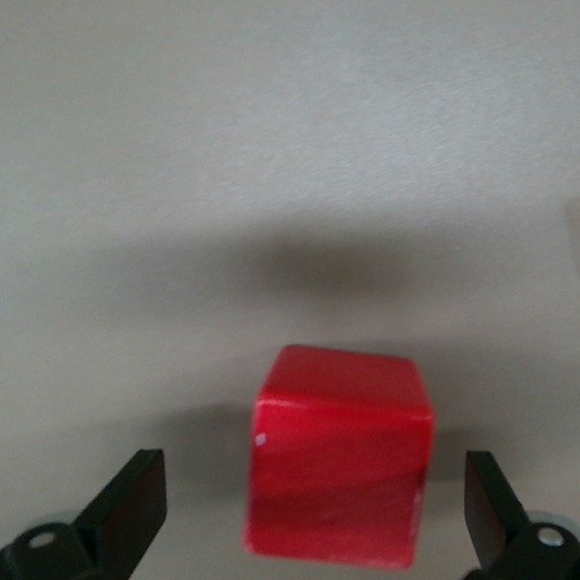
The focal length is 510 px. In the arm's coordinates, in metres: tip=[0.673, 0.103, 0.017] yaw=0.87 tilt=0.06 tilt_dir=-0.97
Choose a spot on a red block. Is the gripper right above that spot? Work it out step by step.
Red block: pixel (338, 455)
Spot straight below the gripper: (316, 462)
Gap right in the picture ≈ 0.008 m
Gap up in the picture ≈ 0.013 m
Picture right, in the arm's axes = (cos(yaw), sin(yaw)) = (cos(0.87), sin(0.87)) = (0.645, 0.764)
Picture up, in the arm's axes = (-sin(yaw), cos(yaw)) = (-0.764, 0.645)
Move = gap right × picture right + gap up × picture up = 0.008 × (0.645, 0.764) + 0.013 × (-0.764, 0.645) = (-0.005, 0.014) m
Target = tip + move = (0.673, 0.103) + (-0.005, 0.014) = (0.668, 0.117) m
Length of the move = √((-0.005)² + 0.014²) = 0.015 m
Lined up (within 0.02 m)? 0.015 < 0.02, so yes
